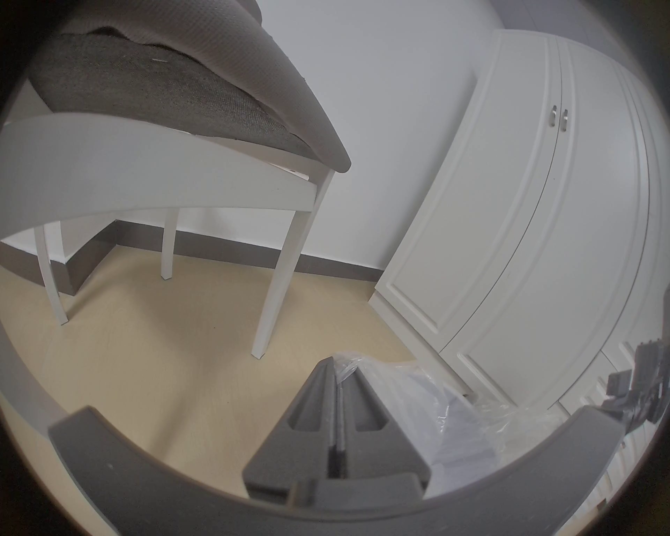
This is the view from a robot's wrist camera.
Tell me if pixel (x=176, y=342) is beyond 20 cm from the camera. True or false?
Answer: true
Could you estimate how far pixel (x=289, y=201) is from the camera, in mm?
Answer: 186
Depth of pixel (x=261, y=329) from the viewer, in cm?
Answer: 34.4
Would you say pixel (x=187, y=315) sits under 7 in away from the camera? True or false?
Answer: false
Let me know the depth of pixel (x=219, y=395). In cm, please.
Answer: 26.1
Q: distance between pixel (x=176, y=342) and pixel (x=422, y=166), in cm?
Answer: 119.7
